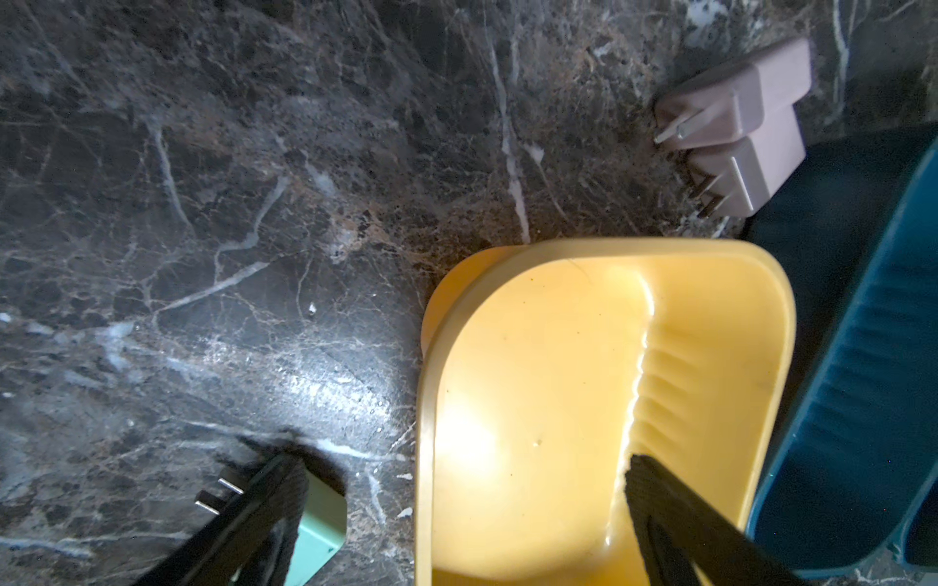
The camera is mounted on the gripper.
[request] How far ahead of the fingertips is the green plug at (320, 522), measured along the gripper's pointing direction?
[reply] 1 inch
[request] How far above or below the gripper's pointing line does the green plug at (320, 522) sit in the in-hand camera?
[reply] 3 inches down
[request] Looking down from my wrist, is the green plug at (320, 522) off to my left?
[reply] yes
